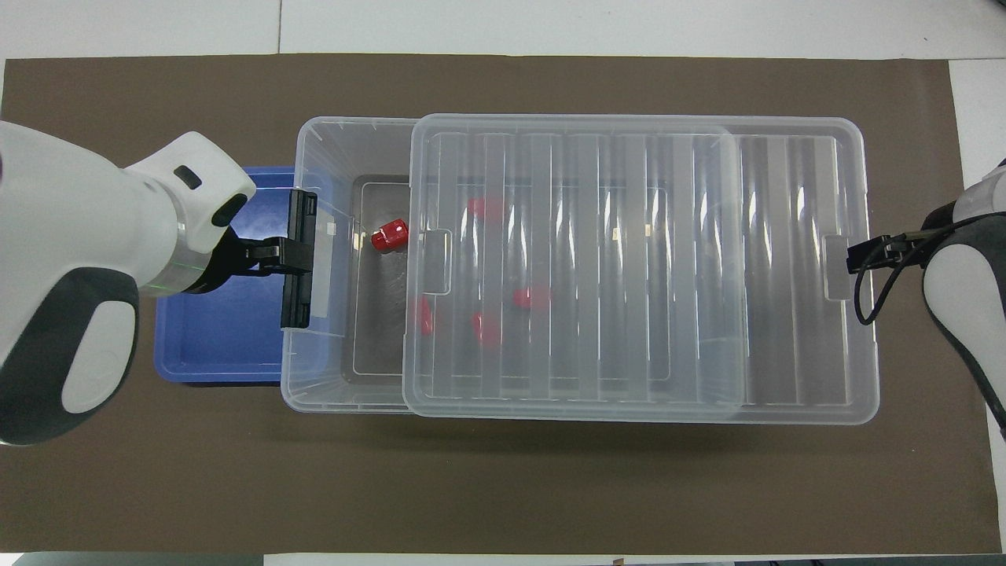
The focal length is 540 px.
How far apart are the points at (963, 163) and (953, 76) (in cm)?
15.0
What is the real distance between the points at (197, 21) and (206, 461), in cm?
72.5
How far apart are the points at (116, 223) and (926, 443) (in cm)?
105.7
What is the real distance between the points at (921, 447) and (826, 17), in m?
0.72
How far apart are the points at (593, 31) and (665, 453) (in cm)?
69.8
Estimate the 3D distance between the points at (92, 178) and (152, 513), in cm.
72.4
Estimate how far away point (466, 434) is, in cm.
83.6
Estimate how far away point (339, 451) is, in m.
0.83
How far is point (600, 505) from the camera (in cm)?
81.7
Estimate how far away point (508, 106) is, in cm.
89.3
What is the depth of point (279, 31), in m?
0.90
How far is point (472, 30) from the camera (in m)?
0.91
